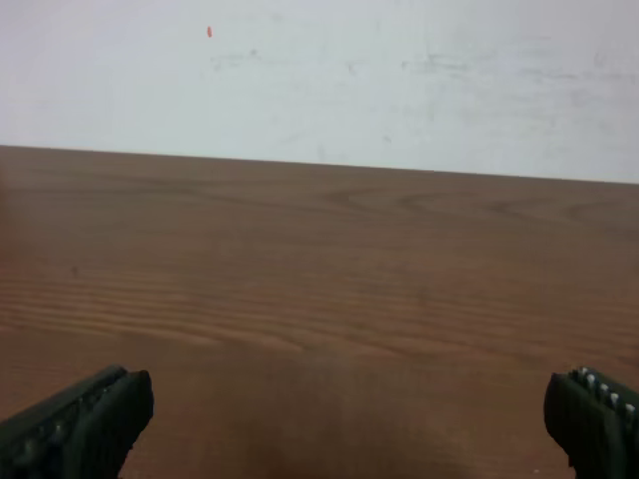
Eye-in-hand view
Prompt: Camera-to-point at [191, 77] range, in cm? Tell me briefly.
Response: Estimated at 57.3 cm.

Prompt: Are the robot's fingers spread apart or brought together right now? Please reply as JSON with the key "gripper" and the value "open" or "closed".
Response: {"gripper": "open"}

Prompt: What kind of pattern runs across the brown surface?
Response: Wood grain

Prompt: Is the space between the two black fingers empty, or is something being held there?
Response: Empty, nothing held

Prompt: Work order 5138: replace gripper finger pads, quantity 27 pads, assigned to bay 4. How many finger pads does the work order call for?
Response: 27 pads

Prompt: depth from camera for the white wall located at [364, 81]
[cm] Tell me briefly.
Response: 55.1 cm or so.

